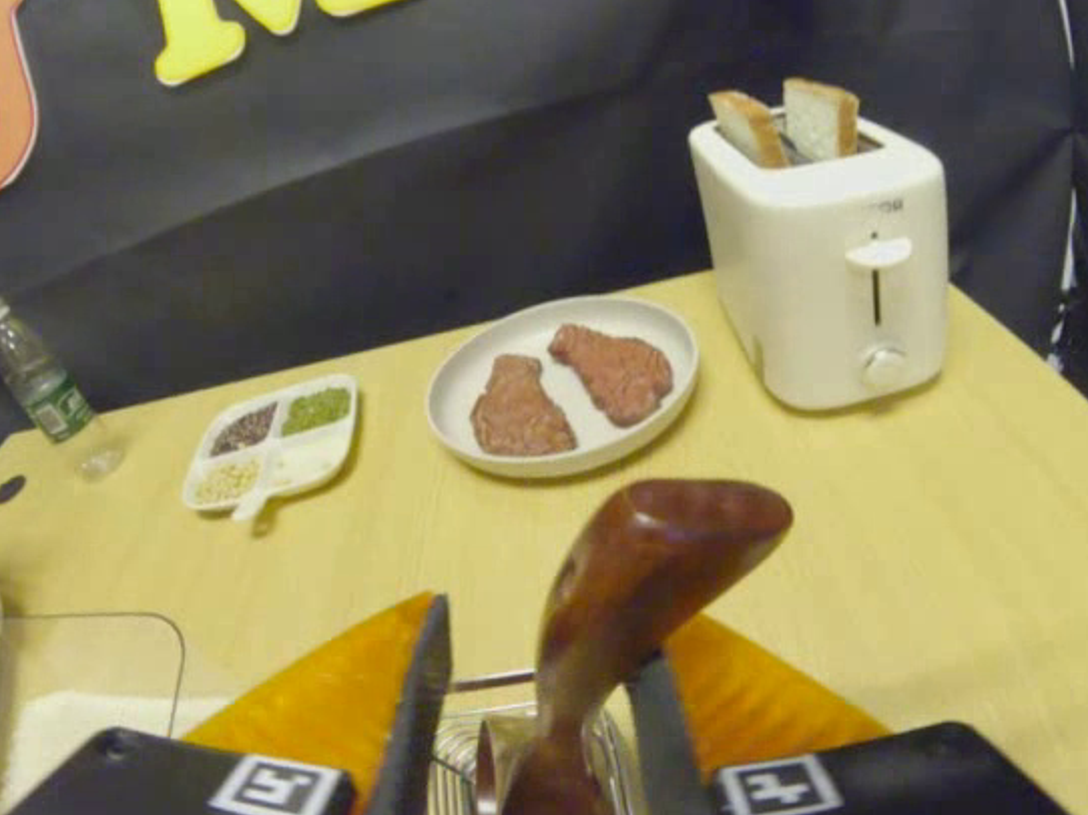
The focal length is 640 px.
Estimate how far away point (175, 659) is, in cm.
32.0
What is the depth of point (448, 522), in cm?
38.5
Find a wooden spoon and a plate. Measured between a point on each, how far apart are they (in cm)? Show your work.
Wooden spoon: at (679, 538), depth ~ 8.3 cm
Plate: at (609, 312), depth ~ 50.8 cm
Offset in the image plane ~ 7.7 cm
Depth offset = 50.8 - 8.3 = 42.5 cm
Straight-line distance = sqrt(offset in the image plane**2 + depth offset**2) = sqrt(7.7**2 + 42.5**2) = 43.2 cm
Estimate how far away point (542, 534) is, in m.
0.354
